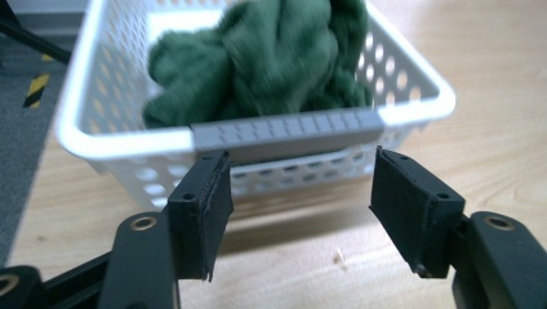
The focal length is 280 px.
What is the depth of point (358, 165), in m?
0.170
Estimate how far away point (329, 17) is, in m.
0.142
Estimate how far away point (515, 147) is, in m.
0.227
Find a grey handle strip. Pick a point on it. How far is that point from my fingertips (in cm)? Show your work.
Where the fingertips would meet: pixel (297, 173), depth: about 11.4 cm
Grey handle strip: pixel (288, 128), depth: about 11.4 cm
Ahead = object depth - fingertip depth = 11.4 - 11.4 = 0.0 cm
Right of the fingertips: about -0.4 cm
Down from the fingertips: about -1.8 cm
Distance = sqrt(ahead^2 + right^2 + down^2) = sqrt(0.0^2 + (-0.4)^2 + (-1.8)^2) = 1.8 cm
